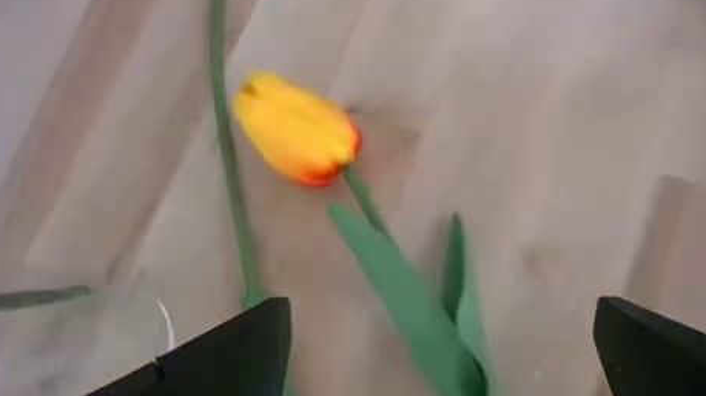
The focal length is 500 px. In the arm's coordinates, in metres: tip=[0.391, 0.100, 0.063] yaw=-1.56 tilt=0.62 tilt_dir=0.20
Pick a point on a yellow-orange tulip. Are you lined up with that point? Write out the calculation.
Yellow-orange tulip: pixel (298, 131)
Spot straight below the gripper: (466, 337)
Gap right in the image ≈ -0.055 m
Gap up in the image ≈ 0.070 m
Image right, in the arm's axes = (cos(yaw), sin(yaw)) = (cos(-1.56), sin(-1.56)) = (0.011, -1.000)
Image up, in the arm's axes = (-sin(yaw), cos(yaw)) = (1.000, 0.011)
Move = gap right * image right + gap up * image up = -0.055 * (0.011, -1.000) + 0.070 * (1.000, 0.011) = (0.069, 0.056) m
Goal = tip + move = (0.391, 0.100) + (0.069, 0.056) = (0.460, 0.156) m
Distance to move = sqrt(0.069^2 + 0.056^2) = 0.089 m
Lined up (within 0.02 m)? 0.089 >= 0.02, so no
